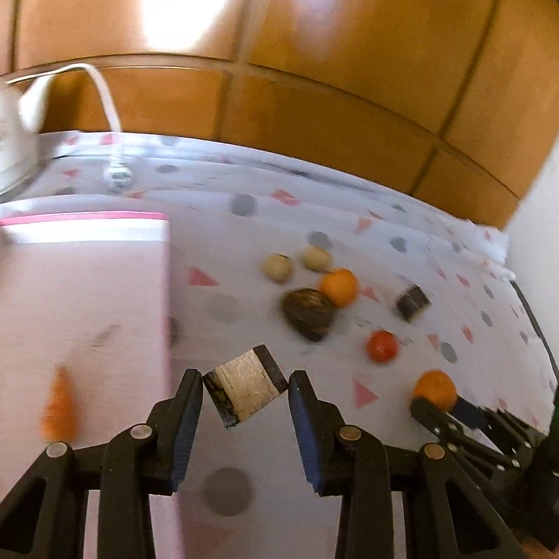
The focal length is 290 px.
the dark brown fruit @ (307, 309) grip opening ... 4.5 cm.
the dark brown fruit @ (307, 309) depth ... 22.2 cm.
depth reading for the pink tray @ (73, 290) ... 20.1 cm.
